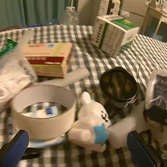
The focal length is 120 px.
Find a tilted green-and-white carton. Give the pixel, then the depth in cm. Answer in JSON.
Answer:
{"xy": [113, 34], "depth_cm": 23.0}

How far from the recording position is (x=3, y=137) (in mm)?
127

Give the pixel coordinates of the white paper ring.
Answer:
[43,108]

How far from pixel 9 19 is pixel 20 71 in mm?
1605

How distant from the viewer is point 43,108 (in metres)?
0.165

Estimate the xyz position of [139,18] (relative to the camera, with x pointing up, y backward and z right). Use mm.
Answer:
(884, -1300, 744)

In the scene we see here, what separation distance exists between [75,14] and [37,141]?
1.378 meters

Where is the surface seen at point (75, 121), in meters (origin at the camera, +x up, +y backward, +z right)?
(-0.050, -0.153, -0.011)

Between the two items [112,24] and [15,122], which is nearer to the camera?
[15,122]

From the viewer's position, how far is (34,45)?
0.220 metres

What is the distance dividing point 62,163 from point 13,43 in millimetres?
253

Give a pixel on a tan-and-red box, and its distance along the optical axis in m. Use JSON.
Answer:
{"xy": [49, 59], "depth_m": 0.196}

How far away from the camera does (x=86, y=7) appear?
1.499m

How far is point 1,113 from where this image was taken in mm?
151

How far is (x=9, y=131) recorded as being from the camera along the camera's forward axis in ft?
0.392

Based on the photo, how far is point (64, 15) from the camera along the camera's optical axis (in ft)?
3.935

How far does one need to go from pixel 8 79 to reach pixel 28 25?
1.885 m

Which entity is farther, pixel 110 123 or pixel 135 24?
pixel 135 24

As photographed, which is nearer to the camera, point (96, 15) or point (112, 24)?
point (112, 24)

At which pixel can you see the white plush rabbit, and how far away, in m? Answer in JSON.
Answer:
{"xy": [92, 121], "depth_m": 0.134}

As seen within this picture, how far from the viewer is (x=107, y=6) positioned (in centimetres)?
118.3
